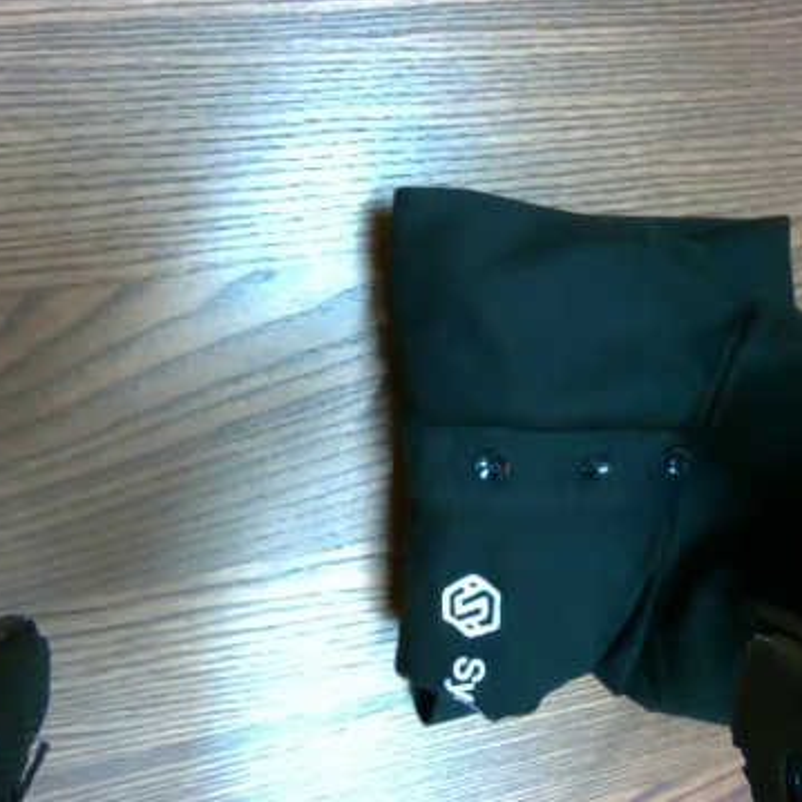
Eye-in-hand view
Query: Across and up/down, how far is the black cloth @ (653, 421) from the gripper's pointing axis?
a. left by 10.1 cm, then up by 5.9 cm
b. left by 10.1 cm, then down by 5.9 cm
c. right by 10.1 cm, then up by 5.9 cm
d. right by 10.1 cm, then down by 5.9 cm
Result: d
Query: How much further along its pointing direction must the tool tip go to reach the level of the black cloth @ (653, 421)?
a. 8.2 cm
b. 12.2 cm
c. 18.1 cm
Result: c
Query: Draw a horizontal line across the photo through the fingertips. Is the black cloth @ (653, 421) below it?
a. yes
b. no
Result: b
